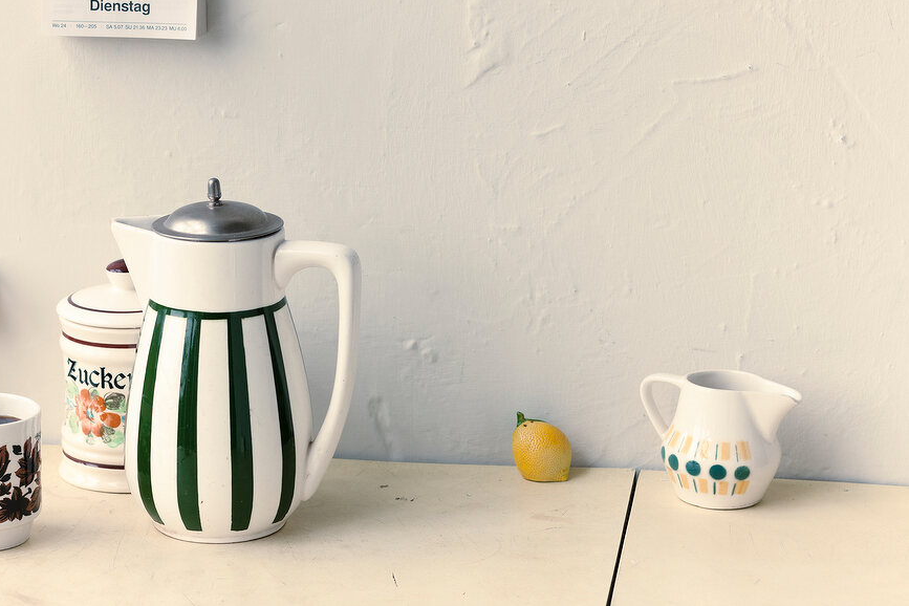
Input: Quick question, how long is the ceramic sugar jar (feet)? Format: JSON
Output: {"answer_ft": 0.6}
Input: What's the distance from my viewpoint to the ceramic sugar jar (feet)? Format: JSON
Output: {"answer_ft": 4.1}
